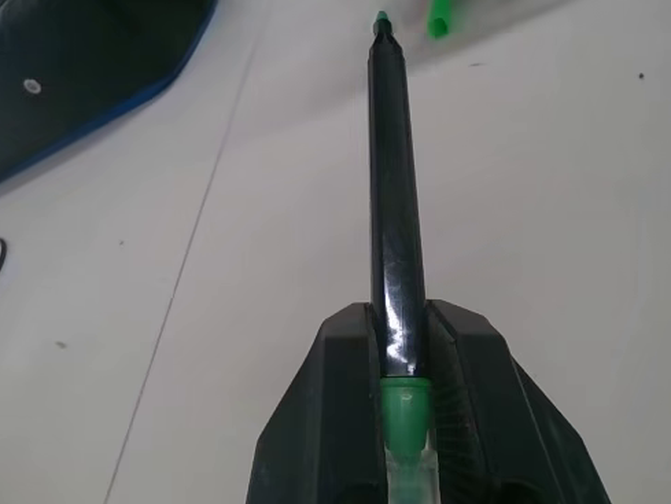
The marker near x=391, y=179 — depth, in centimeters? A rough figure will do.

11

